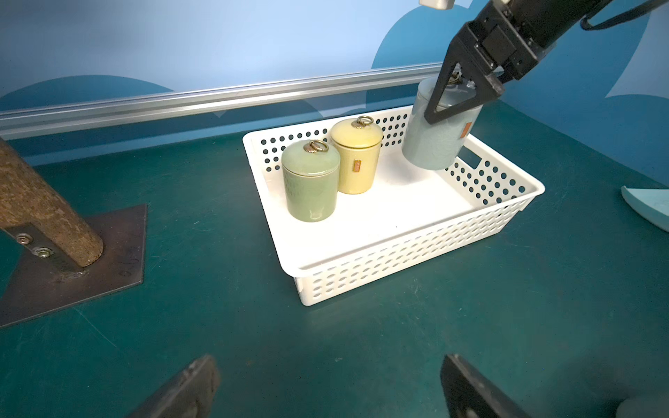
Suppose this photo were printed on window glass so it reads correctly from indoors. Seen from outdoors, is the green canister near x=311, y=181 to the left or right of the pale blue tea canister near x=434, y=141?
=> Right
On which side of the pale blue tea canister near x=434, y=141, right or left as the camera sees it, should a brace go so it doesn't tip when the gripper pushes it sideways?
=> Right
